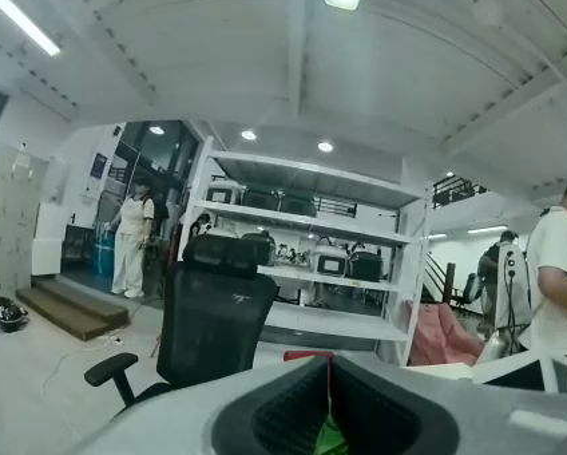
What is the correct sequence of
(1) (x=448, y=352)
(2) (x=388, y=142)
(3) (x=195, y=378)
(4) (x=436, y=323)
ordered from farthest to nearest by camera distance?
(2) (x=388, y=142), (4) (x=436, y=323), (1) (x=448, y=352), (3) (x=195, y=378)

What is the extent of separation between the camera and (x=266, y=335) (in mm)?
2068

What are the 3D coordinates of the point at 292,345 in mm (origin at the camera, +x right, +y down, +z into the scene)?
(53, 1300, 2002)

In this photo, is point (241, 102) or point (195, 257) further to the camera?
point (241, 102)

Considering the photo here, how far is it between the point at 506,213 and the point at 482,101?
364.0 cm

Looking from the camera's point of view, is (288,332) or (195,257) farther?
(288,332)

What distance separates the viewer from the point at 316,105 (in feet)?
7.475

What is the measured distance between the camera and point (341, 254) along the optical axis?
5.341 ft

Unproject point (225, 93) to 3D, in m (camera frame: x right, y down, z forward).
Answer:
(-0.757, -1.639, 2.323)

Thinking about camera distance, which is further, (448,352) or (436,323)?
(436,323)

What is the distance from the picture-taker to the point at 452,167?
82.75 inches

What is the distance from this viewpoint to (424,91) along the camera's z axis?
1.550m

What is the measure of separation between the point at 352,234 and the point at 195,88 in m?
2.550

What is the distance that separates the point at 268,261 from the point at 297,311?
60.5 cm

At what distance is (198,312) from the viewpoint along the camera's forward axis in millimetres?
836

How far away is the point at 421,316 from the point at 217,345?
1.996 metres

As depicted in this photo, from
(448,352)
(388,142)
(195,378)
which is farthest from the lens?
(388,142)

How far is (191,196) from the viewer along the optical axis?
1612 mm

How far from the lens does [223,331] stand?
80.3 centimetres

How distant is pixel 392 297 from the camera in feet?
6.112

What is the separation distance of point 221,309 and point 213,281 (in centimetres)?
12.9

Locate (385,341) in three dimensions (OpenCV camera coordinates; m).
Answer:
(1.067, 1.230, 1.754)

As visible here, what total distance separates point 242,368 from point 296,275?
2.794 feet
